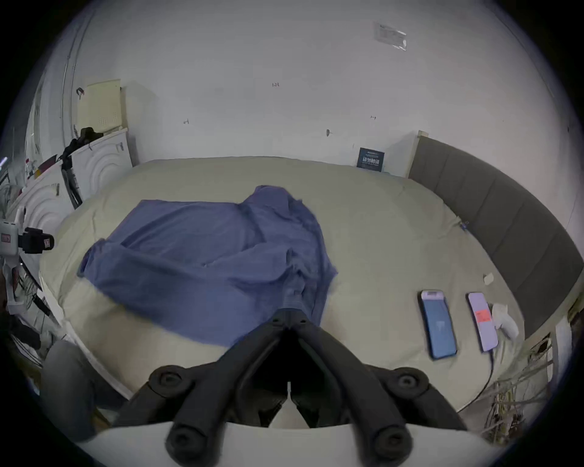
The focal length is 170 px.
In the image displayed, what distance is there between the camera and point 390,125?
2.799 ft

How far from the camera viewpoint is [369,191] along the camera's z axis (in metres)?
0.646

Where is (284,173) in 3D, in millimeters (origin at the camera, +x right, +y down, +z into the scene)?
(-35, -274, 756)

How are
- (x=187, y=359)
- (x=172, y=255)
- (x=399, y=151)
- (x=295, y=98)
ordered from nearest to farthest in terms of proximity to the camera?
1. (x=187, y=359)
2. (x=172, y=255)
3. (x=295, y=98)
4. (x=399, y=151)

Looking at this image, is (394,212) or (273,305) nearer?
(273,305)

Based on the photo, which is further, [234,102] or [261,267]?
[234,102]

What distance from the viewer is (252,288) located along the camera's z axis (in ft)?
0.924

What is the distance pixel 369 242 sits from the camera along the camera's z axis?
39.5 centimetres

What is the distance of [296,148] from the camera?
3.359 feet

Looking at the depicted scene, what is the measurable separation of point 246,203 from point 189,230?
0.162 meters

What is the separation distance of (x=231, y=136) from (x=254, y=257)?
101.4cm

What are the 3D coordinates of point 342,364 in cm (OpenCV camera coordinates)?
(2.0, 5.1, 5.3)

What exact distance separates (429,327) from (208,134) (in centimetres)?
141.7

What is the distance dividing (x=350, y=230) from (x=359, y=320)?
24.2 cm

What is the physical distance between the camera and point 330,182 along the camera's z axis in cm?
69.2

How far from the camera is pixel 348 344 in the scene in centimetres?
21.8

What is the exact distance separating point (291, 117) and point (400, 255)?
0.971 meters

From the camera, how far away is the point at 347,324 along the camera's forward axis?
244mm

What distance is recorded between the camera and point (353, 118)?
86.9cm

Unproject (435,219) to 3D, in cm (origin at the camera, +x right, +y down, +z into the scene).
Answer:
(52.6, -5.3, 49.1)

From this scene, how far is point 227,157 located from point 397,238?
106.8cm

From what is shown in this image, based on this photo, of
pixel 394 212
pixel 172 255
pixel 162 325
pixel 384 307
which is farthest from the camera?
pixel 394 212
